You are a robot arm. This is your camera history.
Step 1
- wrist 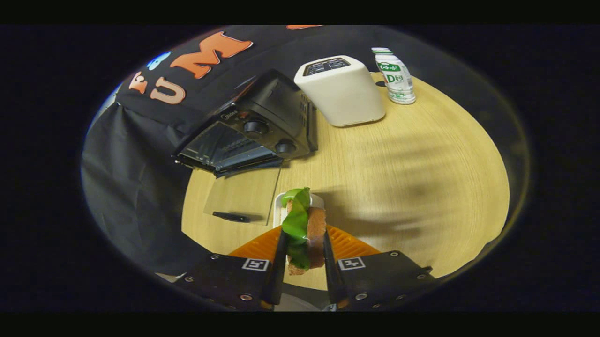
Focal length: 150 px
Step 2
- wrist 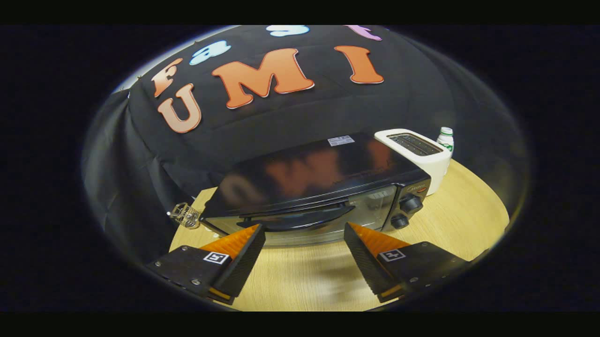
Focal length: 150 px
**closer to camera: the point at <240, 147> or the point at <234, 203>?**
the point at <234, 203>

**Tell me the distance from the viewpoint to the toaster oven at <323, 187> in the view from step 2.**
about 0.196 meters

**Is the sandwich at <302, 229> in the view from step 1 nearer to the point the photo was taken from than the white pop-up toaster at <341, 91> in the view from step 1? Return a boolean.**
true

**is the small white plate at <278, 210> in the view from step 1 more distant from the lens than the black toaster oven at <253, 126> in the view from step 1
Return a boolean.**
true

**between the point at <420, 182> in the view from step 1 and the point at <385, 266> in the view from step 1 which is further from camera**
the point at <420, 182> in the view from step 1

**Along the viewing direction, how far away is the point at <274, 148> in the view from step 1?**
about 0.273 meters

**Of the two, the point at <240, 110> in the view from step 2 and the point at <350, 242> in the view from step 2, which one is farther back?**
the point at <240, 110> in the view from step 2

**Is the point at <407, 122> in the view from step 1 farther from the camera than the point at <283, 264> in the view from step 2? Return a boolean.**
false

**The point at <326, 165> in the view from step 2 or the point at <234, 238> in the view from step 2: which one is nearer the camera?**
the point at <234, 238> in the view from step 2

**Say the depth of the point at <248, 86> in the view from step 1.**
about 0.185 meters

